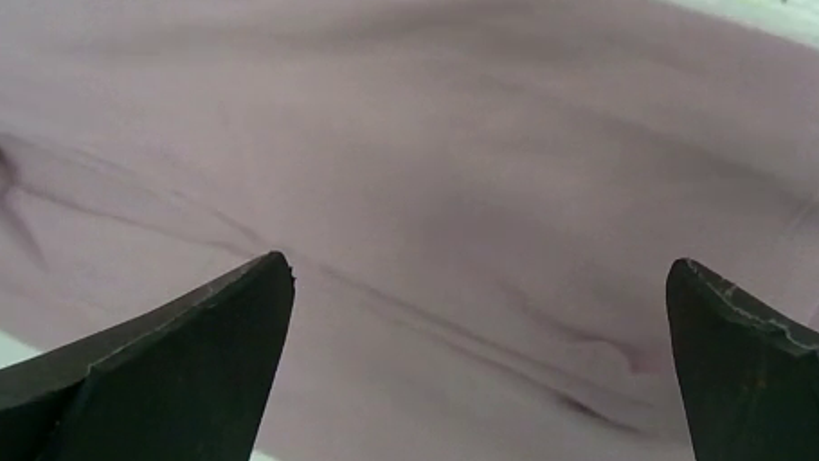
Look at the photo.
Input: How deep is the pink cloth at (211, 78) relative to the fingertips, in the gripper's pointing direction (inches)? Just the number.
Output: 3.6
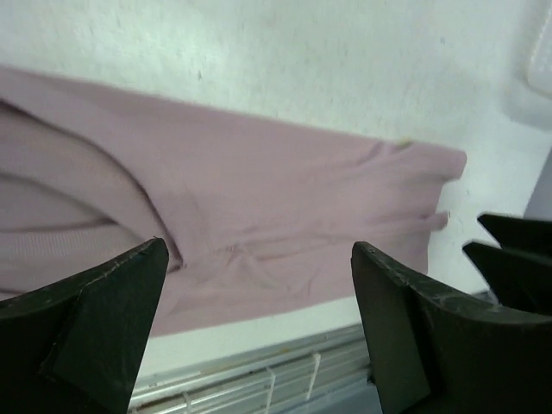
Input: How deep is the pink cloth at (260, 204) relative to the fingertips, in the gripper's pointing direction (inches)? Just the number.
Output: 4.1
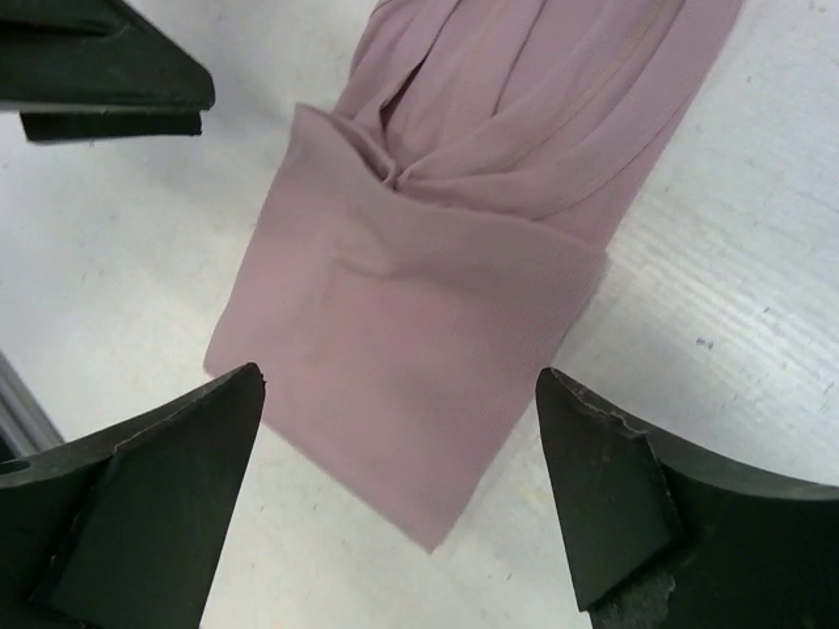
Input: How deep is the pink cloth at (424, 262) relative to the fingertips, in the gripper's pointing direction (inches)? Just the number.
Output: 4.8
